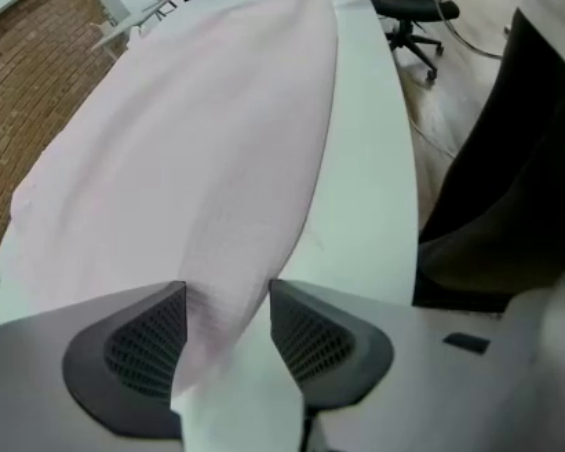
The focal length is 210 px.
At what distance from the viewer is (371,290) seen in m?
0.124

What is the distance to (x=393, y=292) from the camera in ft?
0.378

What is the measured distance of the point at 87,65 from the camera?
804 millimetres

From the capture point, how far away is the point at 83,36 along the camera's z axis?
660 millimetres

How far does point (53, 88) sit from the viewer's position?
0.631m

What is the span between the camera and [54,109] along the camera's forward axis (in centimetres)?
69.8

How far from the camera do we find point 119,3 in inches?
27.99

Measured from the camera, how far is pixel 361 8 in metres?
0.199

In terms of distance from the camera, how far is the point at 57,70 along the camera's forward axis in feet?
1.982

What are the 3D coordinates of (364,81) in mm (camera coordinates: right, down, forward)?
(79, -120, 155)
